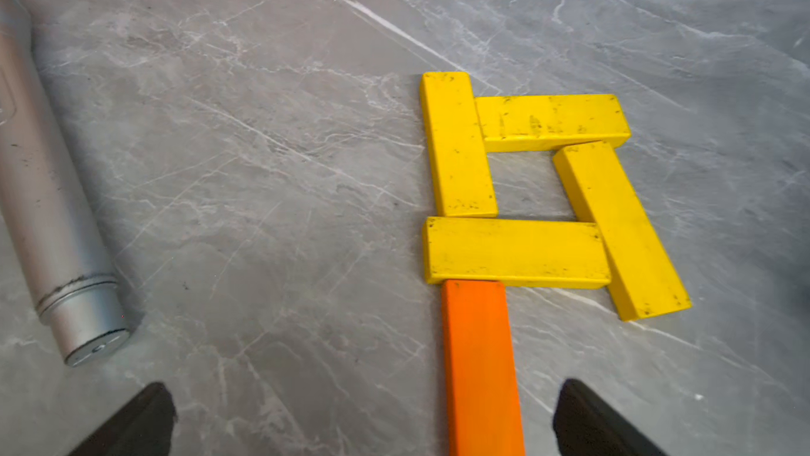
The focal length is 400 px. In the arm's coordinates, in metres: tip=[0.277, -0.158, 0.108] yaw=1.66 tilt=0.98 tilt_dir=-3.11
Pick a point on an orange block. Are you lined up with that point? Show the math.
Orange block: at (483, 406)
Where the gripper would land, going straight down: (349, 406)
Error right in the image ~ 0.056 m
Error up in the image ~ -0.001 m
Image right, in the arm's axes = (cos(yaw), sin(yaw)) = (cos(1.66), sin(1.66)) = (-0.089, 0.996)
Image up, in the arm's axes = (-sin(yaw), cos(yaw)) = (-0.996, -0.089)
Move = error right * image right + error up * image up = 0.056 * (-0.089, 0.996) + (-0.001) * (-0.996, -0.089) = (-0.004, 0.056) m
New position = tip + move = (0.277, -0.158) + (-0.004, 0.056) = (0.273, -0.102) m
Distance to move = sqrt((-0.004)**2 + 0.056**2) = 0.056 m
Lined up (within 0.02 m)? 0.056 >= 0.02, so no
